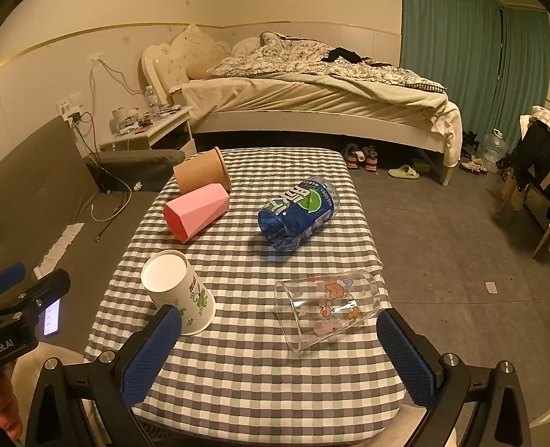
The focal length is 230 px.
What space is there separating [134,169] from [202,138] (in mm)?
890

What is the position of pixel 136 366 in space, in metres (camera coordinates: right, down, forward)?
(-0.048, 0.048, 0.059)

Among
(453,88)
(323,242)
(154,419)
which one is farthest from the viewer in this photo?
(453,88)

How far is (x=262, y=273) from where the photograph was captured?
0.978 ft

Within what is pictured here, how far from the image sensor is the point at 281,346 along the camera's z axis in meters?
0.225

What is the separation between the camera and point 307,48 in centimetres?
149.8

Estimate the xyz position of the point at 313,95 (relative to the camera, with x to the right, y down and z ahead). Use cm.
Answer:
(22.4, -76.2, 122.9)

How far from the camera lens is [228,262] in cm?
31.4

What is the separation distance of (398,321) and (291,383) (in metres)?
0.165

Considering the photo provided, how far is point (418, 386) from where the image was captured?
55mm

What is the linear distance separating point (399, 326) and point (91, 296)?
0.728 metres

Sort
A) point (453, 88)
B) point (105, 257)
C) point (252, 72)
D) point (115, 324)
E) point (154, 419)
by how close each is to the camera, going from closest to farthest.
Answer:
point (154, 419) < point (115, 324) < point (105, 257) < point (252, 72) < point (453, 88)

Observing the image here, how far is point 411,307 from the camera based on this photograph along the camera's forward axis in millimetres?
759

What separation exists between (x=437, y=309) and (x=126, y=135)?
1.651 meters

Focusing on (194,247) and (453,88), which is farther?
(453,88)

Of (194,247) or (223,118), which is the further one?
(223,118)

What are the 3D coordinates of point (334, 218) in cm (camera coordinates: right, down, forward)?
(9.7, -0.9, 37.2)

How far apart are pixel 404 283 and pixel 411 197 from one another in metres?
0.676

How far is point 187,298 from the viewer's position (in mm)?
210

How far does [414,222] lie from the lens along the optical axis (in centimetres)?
111.1

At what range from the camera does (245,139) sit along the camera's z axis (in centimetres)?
163.2

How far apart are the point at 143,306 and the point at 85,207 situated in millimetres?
892
